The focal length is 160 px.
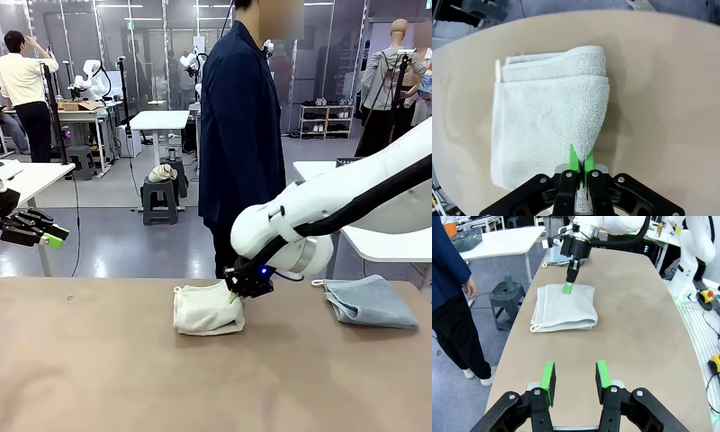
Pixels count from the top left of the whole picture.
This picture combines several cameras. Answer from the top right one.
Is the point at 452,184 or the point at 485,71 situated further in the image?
the point at 452,184

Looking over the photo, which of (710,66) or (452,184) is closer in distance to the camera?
(710,66)

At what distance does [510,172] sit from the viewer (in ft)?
0.628

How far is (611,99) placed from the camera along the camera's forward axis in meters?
0.176

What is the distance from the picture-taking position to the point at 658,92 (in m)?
0.154

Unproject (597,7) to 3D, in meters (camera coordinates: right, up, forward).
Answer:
(0.145, 0.740, 0.987)

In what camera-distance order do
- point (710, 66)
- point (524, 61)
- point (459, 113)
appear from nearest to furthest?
1. point (710, 66)
2. point (524, 61)
3. point (459, 113)

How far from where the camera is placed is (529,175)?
0.182 meters

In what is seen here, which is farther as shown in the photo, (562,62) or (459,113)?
(459,113)

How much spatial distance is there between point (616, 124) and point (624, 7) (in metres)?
1.066

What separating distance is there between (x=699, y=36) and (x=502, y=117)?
0.254 metres

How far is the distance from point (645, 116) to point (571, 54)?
0.321 ft

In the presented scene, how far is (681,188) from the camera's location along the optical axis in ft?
0.505

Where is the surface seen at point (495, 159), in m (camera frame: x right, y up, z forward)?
(-0.113, -0.066, 0.201)

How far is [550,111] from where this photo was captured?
0.161 metres

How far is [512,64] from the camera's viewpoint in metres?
0.204

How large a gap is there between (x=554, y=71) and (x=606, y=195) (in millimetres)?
123

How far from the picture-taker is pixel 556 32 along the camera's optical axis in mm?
189

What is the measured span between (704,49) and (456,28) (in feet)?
9.216

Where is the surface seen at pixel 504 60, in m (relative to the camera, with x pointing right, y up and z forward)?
(-0.112, 0.080, 0.227)

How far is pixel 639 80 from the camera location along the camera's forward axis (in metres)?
0.160

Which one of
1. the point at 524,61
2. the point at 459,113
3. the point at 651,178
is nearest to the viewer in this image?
the point at 651,178
